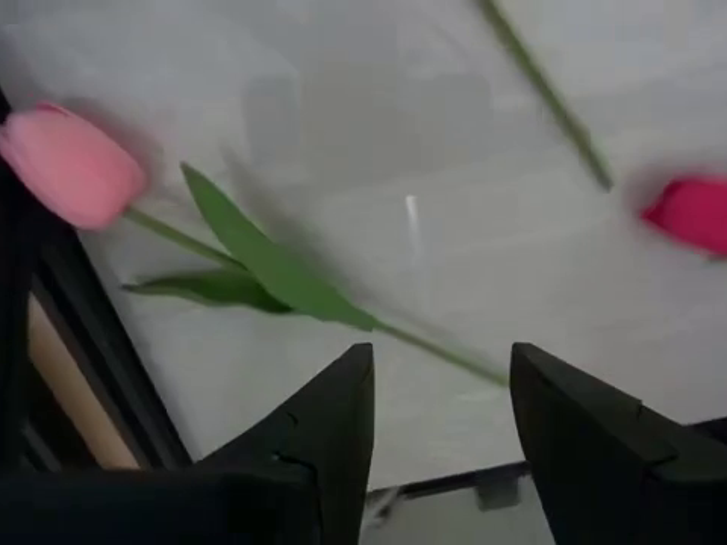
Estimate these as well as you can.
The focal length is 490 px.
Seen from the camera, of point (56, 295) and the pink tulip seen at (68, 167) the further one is point (56, 295).
